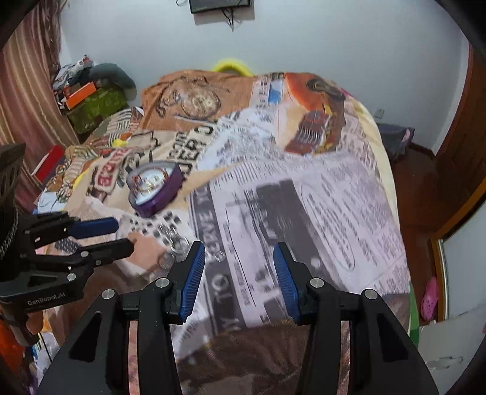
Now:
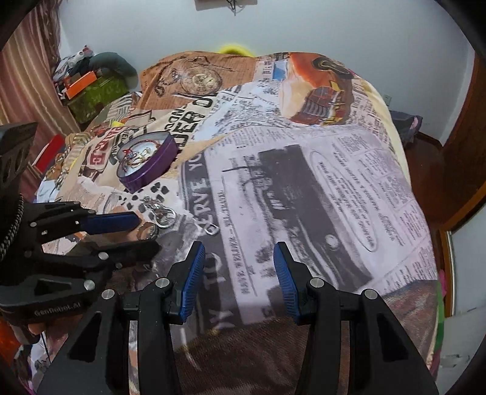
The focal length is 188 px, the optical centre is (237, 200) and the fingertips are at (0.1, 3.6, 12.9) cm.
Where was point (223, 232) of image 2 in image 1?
[228, 258]
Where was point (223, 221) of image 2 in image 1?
[228, 248]
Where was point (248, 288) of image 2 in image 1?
[249, 301]
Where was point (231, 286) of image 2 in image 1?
[237, 301]
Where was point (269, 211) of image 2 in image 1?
[265, 239]
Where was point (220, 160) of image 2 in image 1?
[223, 195]
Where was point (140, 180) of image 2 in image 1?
[151, 207]
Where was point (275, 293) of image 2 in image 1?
[271, 304]
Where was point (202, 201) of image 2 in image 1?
[209, 231]
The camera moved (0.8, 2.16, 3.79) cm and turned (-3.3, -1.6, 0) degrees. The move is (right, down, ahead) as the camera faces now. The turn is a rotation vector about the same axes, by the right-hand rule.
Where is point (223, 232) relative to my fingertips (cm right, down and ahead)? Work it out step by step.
Same point in image 1: (228, 258)
Lens distortion: too large to triangulate
Depth ≈ 14.7 cm
Right of the camera = (x − centre x) × depth ÷ focal length = (223 − 237) × 14.7 ÷ 188 = -1.1 cm
Down from the camera = (y − centre y) × depth ÷ focal length = (232 − 200) × 14.7 ÷ 188 = 2.5 cm
From the fingertips = (right, down, depth) − fingertips = (-1.1, 2.5, 14.7) − (0.1, 3.6, 12.9) = (-1.2, -1.1, 1.8) cm
If I closed now, would that point be between the fingertips? no
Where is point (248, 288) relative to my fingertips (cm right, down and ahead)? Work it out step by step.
Same point in image 1: (249, 301)
Lens distortion: too large to triangulate
Depth ≈ 11.6 cm
Right of the camera ≈ 0.8 cm
Down from the camera ≈ 5.9 cm
From the fingertips = (right, down, depth) − fingertips = (0.8, 5.9, 11.6) − (0.1, 3.6, 12.9) = (0.7, 2.3, -1.3) cm
If I closed now, would that point be between the fingertips? maybe
